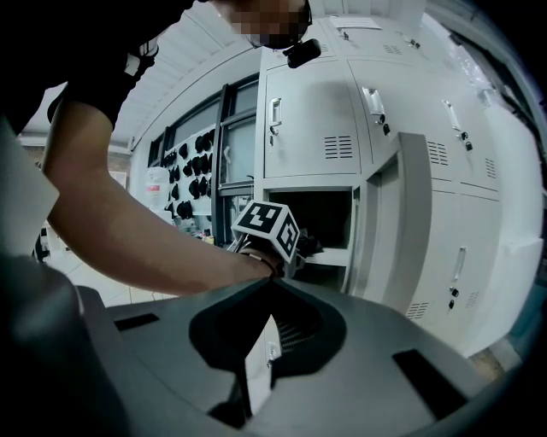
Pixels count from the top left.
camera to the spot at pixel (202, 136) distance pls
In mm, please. 1489 millimetres
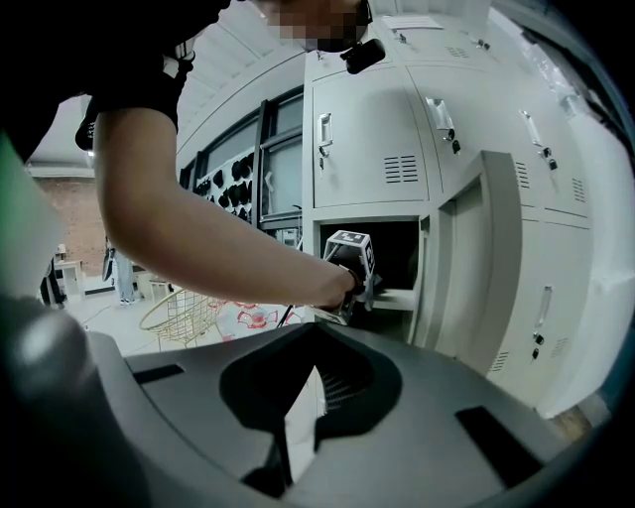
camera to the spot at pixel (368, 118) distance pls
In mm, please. 281 millimetres
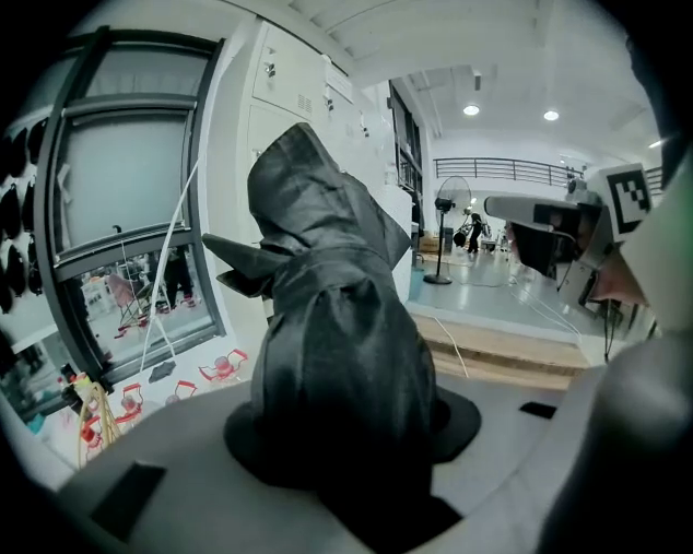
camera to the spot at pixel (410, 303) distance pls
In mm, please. 1677 millimetres
